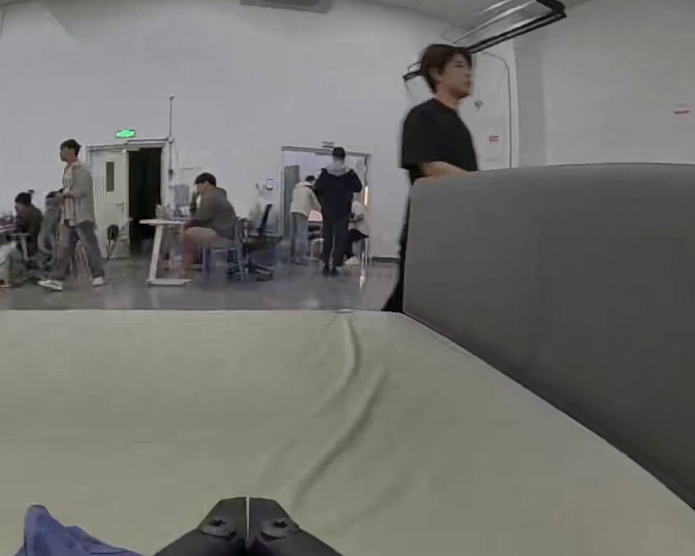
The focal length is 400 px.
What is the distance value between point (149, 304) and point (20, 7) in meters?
7.03

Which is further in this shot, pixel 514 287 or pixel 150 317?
pixel 150 317

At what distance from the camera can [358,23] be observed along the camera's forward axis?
7.03 meters

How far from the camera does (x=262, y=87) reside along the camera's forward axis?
6.67m

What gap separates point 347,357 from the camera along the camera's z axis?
100.0cm

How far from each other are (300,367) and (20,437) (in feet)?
1.99

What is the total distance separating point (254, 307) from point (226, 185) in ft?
12.65

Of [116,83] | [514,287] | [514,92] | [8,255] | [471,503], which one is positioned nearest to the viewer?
[471,503]

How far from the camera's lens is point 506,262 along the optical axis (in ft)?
3.24

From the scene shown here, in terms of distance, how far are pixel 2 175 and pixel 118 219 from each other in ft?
8.11

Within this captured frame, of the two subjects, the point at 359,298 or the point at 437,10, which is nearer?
the point at 359,298

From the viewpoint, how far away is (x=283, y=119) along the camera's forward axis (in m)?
6.89

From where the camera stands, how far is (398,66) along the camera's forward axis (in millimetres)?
7411

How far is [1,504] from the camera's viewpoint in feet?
0.99

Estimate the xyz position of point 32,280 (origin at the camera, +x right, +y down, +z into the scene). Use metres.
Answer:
(-3.754, -0.071, 3.811)

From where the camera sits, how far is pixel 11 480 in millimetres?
346

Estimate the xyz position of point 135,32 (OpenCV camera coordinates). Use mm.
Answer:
(-3443, -4594, 5713)

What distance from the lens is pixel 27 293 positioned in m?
3.39

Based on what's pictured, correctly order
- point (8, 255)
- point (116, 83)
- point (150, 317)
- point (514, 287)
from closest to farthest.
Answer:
point (514, 287) → point (150, 317) → point (8, 255) → point (116, 83)

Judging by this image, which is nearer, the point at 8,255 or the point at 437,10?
the point at 8,255

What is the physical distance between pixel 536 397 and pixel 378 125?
24.189ft

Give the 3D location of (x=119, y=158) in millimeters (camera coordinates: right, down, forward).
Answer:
(-3825, -2217, 6033)

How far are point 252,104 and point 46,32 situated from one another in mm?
4203
